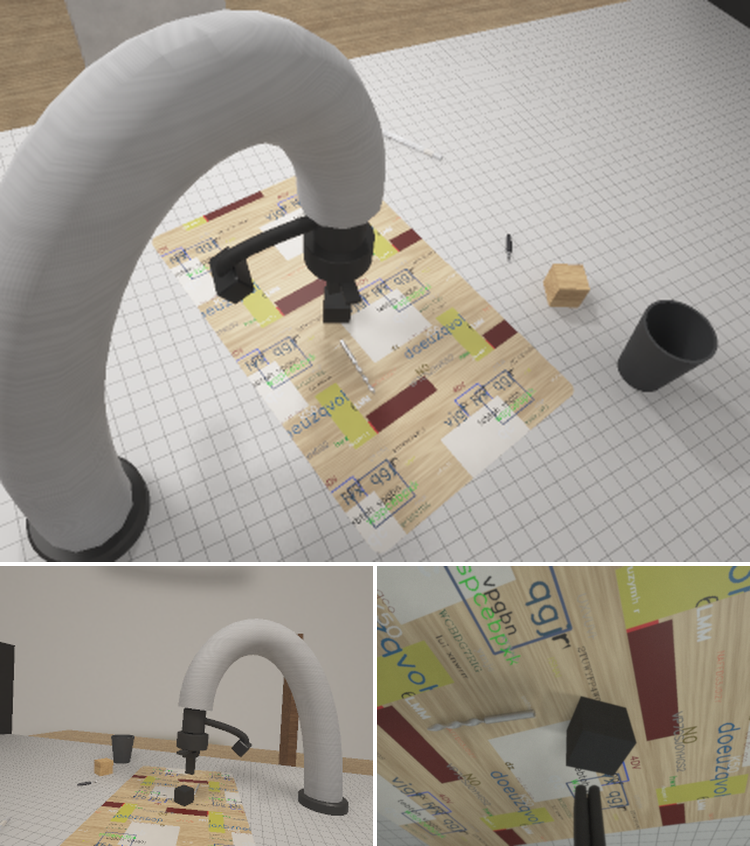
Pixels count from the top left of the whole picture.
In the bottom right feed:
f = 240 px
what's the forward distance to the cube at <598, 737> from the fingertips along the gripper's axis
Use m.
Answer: 0.028 m
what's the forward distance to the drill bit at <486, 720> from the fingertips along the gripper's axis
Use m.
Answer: 0.051 m
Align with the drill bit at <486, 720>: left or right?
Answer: Left
